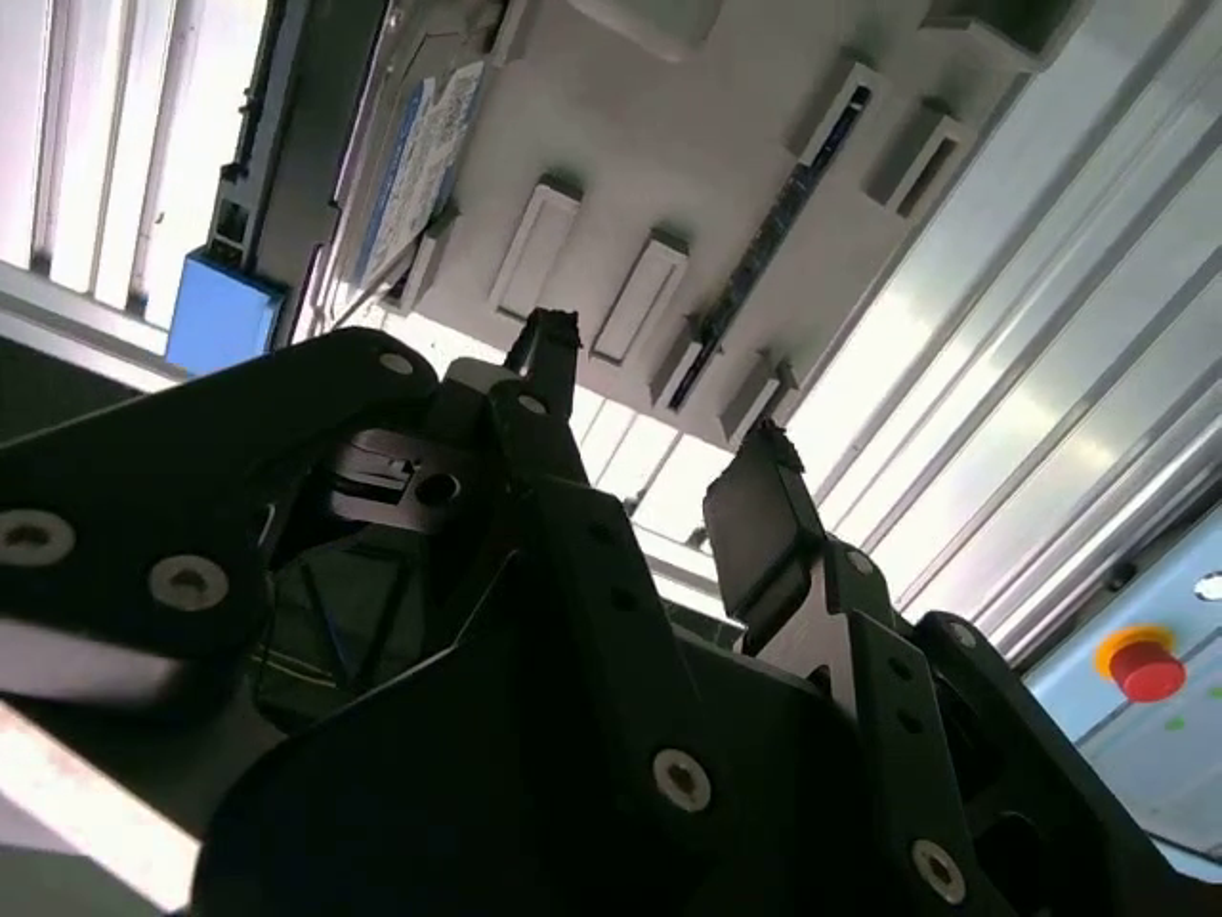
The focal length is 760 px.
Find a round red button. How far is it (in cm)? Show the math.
Pixel: (1148, 673)
Endpoints: (1124, 693), (1166, 651)
Span in the image = √((1166 - 1124)² + (693 - 651)²) = 59 px
Real span ≈ 2.7 cm
Depth = focal length · real span / span in the image = 760 · 2.7 / 59 = 34.8 cm
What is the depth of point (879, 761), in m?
0.077
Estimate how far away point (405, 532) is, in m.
0.107
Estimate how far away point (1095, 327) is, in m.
0.322
